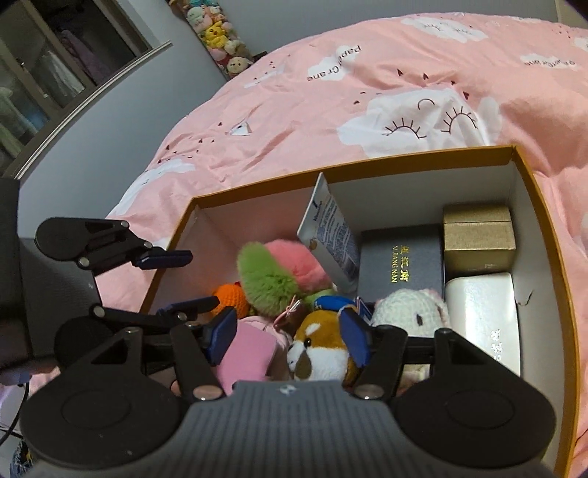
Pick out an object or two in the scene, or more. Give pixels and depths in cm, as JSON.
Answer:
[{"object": "dark box", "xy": [401, 261], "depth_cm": 22.0}]

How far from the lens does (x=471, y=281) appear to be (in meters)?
0.184

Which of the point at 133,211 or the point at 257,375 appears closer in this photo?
the point at 257,375

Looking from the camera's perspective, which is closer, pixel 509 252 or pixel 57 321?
pixel 57 321

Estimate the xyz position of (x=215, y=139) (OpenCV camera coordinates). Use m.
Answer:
(-0.177, -0.256, 0.607)

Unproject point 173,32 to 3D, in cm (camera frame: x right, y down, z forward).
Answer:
(-84.6, -156.1, 141.4)

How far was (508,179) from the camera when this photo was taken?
6.14 inches

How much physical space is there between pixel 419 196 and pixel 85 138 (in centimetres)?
155.6

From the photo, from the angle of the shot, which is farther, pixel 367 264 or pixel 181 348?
pixel 367 264

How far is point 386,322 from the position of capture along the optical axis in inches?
6.38

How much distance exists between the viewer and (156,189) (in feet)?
1.342

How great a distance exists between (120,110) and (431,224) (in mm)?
1672

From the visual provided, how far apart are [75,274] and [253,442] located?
172mm

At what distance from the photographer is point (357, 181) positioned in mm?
206

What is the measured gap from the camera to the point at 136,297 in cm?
27.9

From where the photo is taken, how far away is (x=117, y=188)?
49.95 inches

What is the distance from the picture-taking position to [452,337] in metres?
0.079

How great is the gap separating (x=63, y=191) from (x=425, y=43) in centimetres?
154.7
